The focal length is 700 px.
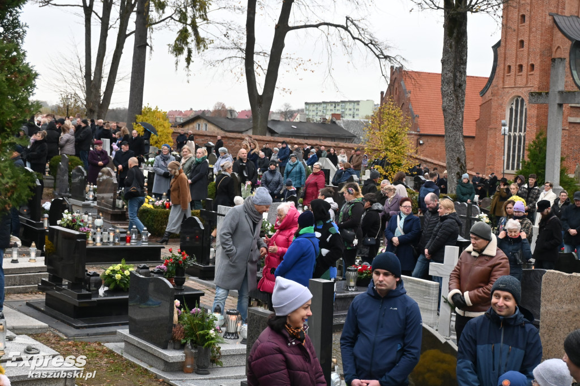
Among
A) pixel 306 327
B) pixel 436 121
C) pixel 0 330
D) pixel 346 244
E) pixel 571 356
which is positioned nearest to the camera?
pixel 571 356

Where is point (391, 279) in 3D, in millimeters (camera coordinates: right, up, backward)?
(763, -656, -5309)

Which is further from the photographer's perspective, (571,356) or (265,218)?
(265,218)

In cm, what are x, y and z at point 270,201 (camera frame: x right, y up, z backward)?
(-25, -10, -883)

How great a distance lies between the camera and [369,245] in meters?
12.1

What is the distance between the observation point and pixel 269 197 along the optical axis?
28.3ft

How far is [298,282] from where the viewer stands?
808cm

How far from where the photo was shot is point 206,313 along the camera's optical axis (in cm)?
796

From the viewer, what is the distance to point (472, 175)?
39.3 meters

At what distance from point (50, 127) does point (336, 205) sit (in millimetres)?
10932

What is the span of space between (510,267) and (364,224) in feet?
10.0

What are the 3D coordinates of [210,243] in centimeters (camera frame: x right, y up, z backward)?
(-144, -92, -1273)

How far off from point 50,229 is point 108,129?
49.1 feet

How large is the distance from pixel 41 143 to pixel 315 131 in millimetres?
59397

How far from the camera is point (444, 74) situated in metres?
24.5

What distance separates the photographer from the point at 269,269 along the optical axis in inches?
353

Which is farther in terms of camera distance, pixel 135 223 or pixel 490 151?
pixel 490 151

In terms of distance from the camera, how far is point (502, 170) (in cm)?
5206

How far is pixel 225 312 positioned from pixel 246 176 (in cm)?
945

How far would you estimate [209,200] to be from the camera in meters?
13.7

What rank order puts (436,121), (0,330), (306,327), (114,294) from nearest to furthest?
(306,327) < (0,330) < (114,294) < (436,121)

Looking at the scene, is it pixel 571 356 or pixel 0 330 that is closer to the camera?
pixel 571 356

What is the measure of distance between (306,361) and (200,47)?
1002 inches
